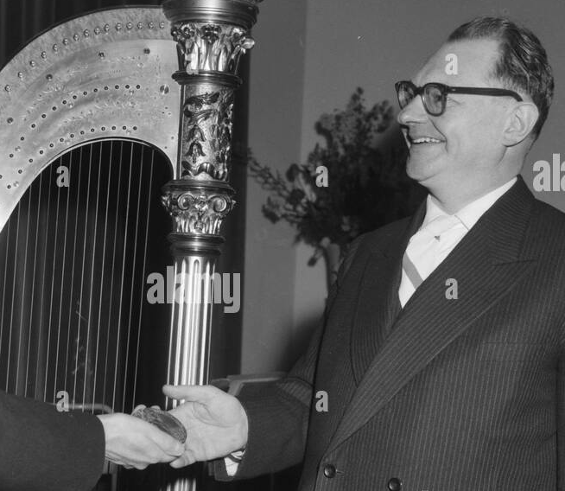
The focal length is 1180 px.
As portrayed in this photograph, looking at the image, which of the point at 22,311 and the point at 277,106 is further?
the point at 277,106

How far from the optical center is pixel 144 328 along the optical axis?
5183mm

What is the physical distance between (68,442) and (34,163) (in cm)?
48

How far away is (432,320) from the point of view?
1.79 metres

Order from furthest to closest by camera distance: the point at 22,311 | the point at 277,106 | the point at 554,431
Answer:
the point at 277,106 → the point at 22,311 → the point at 554,431

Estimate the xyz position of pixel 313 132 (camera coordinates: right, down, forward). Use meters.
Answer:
(0.15, -0.56, 5.98)

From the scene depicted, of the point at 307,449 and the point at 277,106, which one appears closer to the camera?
the point at 307,449

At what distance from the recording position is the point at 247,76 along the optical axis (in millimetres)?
5712

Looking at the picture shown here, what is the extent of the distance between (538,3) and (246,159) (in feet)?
4.99

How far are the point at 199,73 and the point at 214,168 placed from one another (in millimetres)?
150

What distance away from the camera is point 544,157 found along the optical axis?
564 centimetres

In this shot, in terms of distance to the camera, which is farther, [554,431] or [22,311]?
[22,311]

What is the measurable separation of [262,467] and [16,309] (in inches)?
100

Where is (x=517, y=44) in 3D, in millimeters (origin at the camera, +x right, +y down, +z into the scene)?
(366, -313, 1918)

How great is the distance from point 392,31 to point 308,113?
56 centimetres

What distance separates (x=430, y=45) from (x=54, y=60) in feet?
13.4

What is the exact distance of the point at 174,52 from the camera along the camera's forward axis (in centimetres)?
192

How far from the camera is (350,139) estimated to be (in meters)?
5.73

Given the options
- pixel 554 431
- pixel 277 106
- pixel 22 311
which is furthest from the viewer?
pixel 277 106

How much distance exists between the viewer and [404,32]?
5843 millimetres

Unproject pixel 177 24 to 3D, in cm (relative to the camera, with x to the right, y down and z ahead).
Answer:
(-17, -35, 188)

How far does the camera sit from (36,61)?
73.5 inches

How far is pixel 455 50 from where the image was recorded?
6.34 ft
